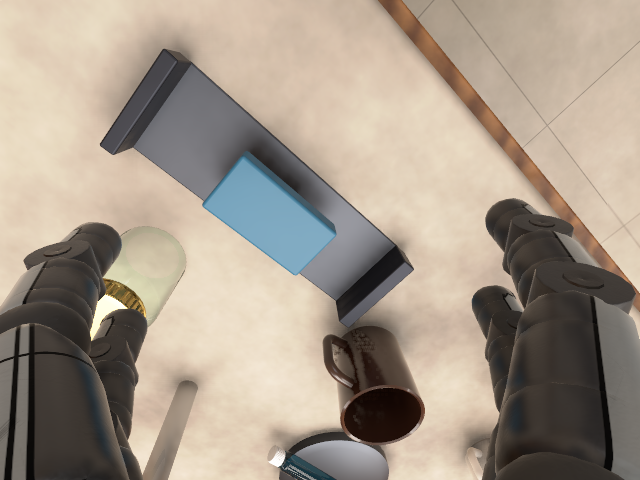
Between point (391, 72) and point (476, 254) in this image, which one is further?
point (476, 254)

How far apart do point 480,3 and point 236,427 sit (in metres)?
1.337

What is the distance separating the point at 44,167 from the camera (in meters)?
0.344

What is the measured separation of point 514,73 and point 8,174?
54.51 inches

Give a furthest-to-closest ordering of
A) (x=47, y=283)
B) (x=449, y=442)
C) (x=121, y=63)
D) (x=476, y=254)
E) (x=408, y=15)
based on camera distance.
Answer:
1. (x=449, y=442)
2. (x=476, y=254)
3. (x=408, y=15)
4. (x=121, y=63)
5. (x=47, y=283)

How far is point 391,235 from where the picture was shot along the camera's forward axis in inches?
15.50

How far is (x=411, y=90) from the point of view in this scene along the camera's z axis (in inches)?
13.08

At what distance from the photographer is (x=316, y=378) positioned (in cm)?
47.6

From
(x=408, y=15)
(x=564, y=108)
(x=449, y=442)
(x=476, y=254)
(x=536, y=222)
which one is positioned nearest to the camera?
(x=536, y=222)

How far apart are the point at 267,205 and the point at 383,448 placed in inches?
17.65

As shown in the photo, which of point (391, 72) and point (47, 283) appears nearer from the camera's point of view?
point (47, 283)

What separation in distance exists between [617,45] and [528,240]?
1574 mm

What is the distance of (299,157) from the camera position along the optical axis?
0.353m

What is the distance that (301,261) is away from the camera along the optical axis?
1.091 feet

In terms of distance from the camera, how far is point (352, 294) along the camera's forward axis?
0.400 meters

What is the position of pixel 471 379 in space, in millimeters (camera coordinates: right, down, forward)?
(213, 196, 492)

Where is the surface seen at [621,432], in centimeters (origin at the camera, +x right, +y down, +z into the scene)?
(3.7, 2.4, 4.3)

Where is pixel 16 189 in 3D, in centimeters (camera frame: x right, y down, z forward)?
(-30.4, -5.1, 35.1)

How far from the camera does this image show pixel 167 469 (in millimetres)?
366

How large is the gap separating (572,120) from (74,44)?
150.9 centimetres

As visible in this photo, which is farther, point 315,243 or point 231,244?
point 231,244

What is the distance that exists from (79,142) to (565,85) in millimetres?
1468

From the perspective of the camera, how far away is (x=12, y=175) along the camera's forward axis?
0.345 meters
